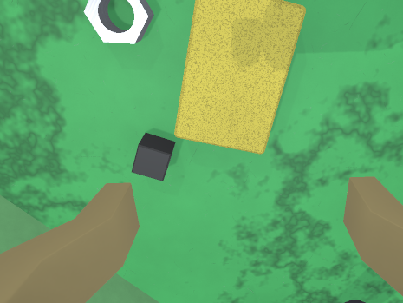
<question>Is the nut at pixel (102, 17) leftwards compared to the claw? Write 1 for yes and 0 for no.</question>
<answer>1</answer>
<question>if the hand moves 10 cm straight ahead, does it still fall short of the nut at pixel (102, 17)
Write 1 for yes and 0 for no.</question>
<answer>1</answer>
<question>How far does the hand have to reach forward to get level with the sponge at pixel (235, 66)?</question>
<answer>0.145 m</answer>
